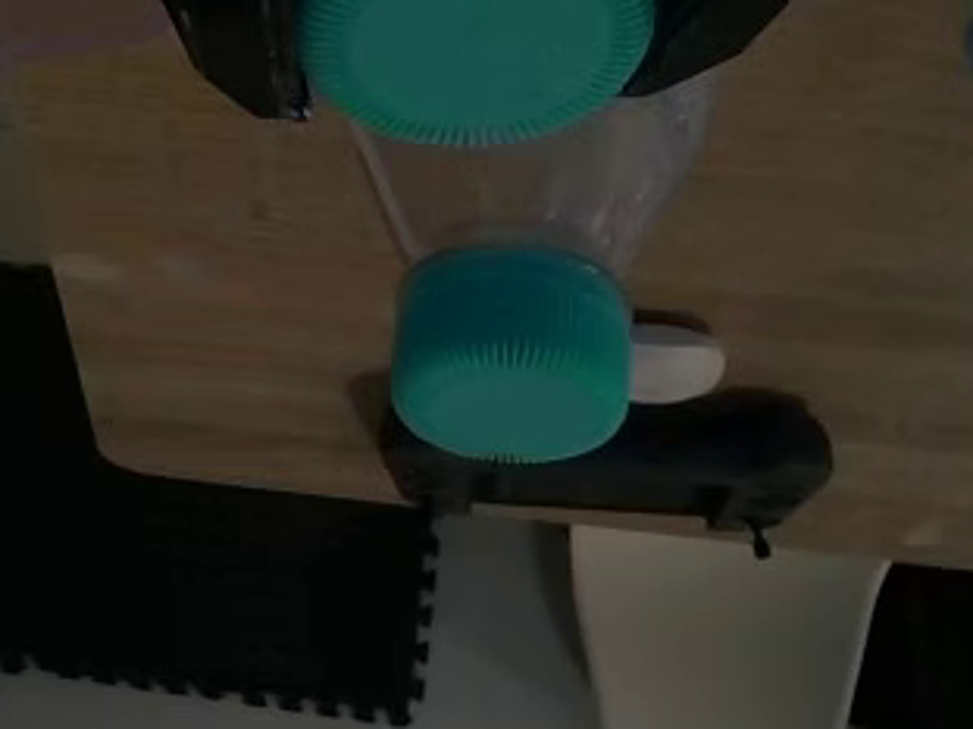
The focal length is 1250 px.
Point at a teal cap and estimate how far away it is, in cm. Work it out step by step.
Location: (511, 361)
Edges: (395, 355), (627, 355)
Span in the image = 627 - 395 = 232 px
Actual span ≈ 2.7 cm
Distance = focal length × actual span / span in the image = 1250 × 2.7 / 232 = 14.5 cm
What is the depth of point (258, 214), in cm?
50.3
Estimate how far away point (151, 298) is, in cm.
56.3
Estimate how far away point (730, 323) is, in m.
0.532
